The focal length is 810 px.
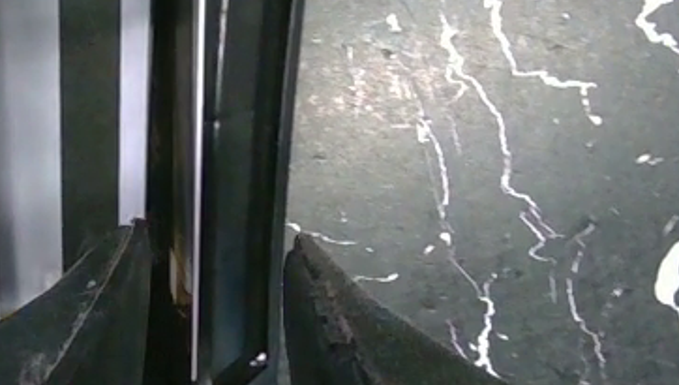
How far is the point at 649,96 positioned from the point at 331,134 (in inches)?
3.19

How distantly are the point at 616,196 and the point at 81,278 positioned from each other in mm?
157

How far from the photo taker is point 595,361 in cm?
24.4

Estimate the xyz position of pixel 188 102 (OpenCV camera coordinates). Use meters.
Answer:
(-0.028, -0.017, 0.149)

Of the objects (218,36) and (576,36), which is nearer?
(218,36)

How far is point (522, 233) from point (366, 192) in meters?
0.044

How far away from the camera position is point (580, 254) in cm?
22.9

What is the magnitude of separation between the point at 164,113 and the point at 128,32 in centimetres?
1.8

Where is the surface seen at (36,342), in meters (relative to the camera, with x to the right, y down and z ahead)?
(-0.033, 0.017, 0.087)

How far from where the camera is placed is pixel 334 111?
201 mm

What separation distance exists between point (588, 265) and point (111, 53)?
0.464ft

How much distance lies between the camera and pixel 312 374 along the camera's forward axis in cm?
10.2

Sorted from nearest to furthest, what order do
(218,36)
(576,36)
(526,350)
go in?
(218,36) → (576,36) → (526,350)

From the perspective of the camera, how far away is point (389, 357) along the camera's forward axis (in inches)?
3.48

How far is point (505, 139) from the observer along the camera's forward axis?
21.2 centimetres

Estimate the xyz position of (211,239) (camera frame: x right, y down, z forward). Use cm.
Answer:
(-2.6, 0.9, 15.9)

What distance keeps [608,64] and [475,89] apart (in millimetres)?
34

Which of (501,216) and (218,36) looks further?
(501,216)

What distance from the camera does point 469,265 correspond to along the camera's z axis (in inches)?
8.85

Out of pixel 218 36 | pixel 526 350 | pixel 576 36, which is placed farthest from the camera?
pixel 526 350

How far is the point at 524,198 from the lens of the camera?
22.0 centimetres

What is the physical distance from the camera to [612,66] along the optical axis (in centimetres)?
21.0
